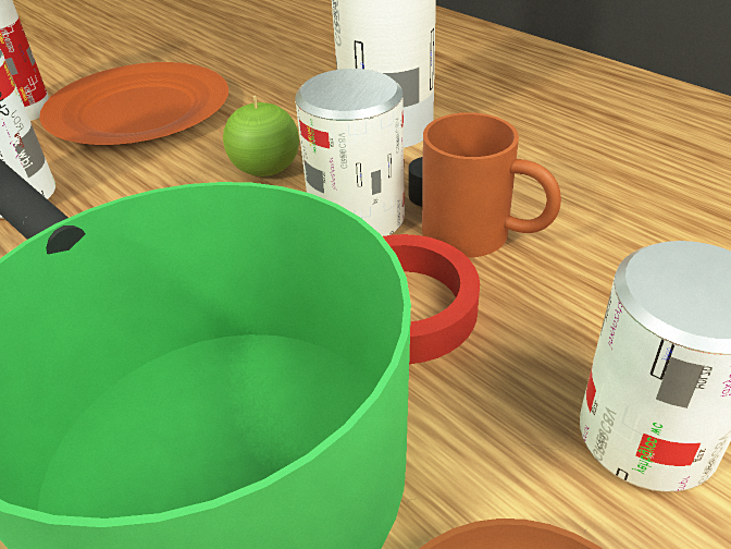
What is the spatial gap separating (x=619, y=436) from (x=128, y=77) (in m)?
0.625

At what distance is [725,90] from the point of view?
0.668 m

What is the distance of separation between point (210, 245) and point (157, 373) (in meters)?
0.088

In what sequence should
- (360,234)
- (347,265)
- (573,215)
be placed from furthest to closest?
(573,215), (347,265), (360,234)

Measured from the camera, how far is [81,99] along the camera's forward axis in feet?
2.289

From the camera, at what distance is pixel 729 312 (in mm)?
281

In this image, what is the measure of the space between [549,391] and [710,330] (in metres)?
0.132

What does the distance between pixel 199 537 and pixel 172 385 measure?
0.189 metres

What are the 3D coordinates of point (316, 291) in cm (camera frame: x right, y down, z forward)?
(-2.9, 1.0, 39.5)

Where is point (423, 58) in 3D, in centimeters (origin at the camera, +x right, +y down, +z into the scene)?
(5.0, -18.4, 57.3)

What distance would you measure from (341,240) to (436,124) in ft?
0.544

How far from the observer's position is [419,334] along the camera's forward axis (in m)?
0.400

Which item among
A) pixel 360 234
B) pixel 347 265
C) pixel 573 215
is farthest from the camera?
pixel 573 215

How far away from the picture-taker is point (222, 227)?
0.383 m

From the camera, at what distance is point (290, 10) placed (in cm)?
90.3

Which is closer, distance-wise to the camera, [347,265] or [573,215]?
[347,265]

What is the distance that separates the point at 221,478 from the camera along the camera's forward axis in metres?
0.355

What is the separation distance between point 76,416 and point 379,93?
27.4cm

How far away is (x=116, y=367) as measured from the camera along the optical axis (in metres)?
0.406

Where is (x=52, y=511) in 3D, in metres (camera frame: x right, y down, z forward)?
(-0.157, 0.119, 0.346)

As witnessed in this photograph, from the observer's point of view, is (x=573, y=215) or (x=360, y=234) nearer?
(x=360, y=234)

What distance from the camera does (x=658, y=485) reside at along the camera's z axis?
332mm
